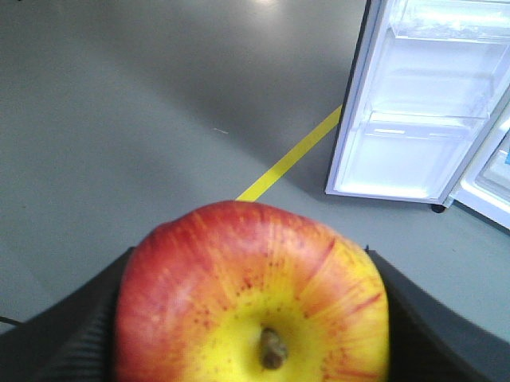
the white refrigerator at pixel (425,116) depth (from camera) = 1028 millimetres
